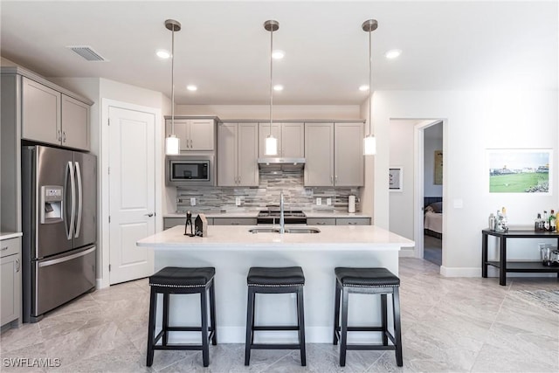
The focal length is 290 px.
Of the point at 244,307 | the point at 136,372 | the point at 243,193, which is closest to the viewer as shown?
the point at 136,372

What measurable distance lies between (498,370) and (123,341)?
115 inches

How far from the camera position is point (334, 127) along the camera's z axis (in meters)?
4.63

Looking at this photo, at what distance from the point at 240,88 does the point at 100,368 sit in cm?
344

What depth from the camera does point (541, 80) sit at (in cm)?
379

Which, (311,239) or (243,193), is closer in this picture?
(311,239)

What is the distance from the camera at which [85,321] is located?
286cm

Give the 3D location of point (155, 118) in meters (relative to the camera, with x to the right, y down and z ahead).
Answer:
(-1.79, -0.99, 4.25)

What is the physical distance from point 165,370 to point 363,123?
4.02 metres

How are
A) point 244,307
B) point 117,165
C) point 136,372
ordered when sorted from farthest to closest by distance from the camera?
1. point 117,165
2. point 244,307
3. point 136,372

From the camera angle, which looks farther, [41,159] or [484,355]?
[41,159]

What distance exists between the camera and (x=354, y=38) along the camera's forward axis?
2.72 meters

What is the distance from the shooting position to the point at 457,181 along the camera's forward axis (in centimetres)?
424

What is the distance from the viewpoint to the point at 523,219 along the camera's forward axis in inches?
167

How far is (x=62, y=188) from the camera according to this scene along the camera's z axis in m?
3.08

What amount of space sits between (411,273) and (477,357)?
2204 millimetres

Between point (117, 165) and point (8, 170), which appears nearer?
point (8, 170)

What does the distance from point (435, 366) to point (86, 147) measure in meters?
4.24

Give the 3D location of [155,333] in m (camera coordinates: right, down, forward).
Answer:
(-1.03, 1.23, 2.46)

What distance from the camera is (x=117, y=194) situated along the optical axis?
388 centimetres

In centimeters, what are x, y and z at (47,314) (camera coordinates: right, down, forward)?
(-237, 131, 299)

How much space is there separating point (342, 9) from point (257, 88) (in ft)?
6.61

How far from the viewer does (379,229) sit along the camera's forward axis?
2.78 meters
